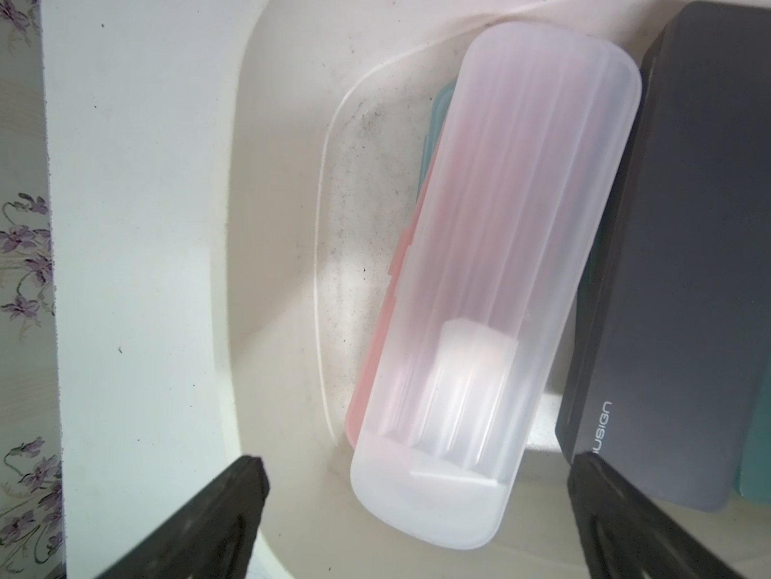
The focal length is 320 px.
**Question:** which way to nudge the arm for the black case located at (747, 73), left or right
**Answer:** right

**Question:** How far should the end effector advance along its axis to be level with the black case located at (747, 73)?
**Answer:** 94mm

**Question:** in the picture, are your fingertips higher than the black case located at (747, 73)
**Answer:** no

